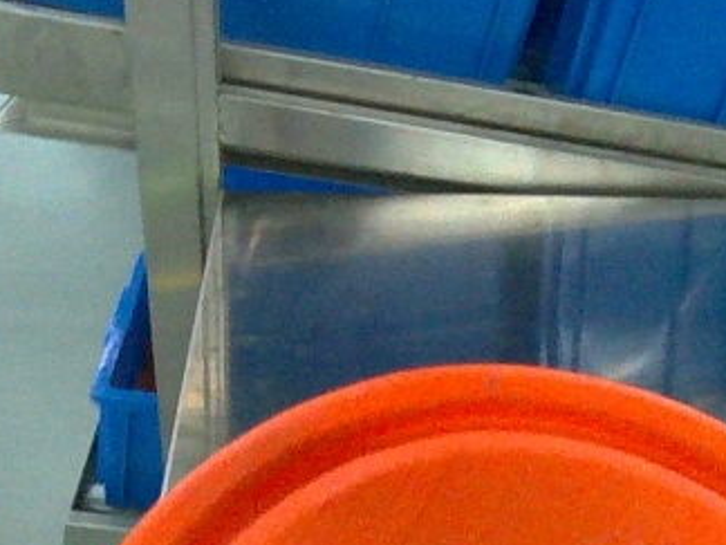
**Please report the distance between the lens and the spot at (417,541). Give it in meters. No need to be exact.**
0.08 m

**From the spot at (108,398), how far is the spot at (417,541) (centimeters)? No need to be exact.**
92 cm

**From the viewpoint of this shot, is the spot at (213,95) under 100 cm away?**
yes

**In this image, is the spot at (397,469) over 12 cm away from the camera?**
no

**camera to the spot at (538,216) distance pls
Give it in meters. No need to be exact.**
0.71 m

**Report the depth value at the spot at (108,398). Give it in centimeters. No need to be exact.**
95 cm

